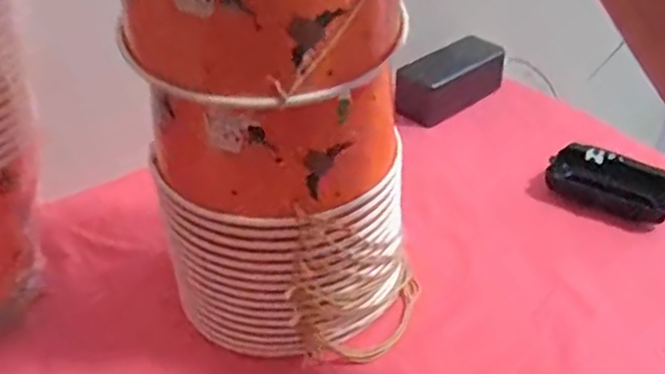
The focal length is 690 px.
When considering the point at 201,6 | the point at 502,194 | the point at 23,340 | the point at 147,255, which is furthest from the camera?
the point at 502,194

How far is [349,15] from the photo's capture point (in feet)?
1.110

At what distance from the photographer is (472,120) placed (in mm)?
729

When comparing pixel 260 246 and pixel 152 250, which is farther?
pixel 152 250

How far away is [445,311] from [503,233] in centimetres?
11.5

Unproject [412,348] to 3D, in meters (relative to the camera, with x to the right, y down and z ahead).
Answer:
(0.055, 0.112, 0.468)

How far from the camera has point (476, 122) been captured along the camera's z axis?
72.9cm

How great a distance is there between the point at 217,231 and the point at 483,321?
0.203 meters

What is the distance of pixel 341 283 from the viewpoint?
43.8cm

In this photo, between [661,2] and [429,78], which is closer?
[661,2]

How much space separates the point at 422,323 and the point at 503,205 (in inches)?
6.73

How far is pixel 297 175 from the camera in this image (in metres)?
0.394

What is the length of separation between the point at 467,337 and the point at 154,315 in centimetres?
22.0

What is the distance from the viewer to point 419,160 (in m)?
0.656

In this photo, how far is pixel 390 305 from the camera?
503 millimetres

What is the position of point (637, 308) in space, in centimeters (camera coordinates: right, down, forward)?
(23.4, 9.3, 50.2)

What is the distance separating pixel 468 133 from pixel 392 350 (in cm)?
31.2

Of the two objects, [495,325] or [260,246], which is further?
[495,325]

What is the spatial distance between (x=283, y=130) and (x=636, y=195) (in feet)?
1.208

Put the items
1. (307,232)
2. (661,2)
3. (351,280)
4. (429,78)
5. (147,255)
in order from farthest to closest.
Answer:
(429,78), (147,255), (351,280), (307,232), (661,2)

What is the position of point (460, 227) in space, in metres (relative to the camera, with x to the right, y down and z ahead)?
(0.109, 0.035, 0.576)

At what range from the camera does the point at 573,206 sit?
0.598 meters

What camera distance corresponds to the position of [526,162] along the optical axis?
0.659 m
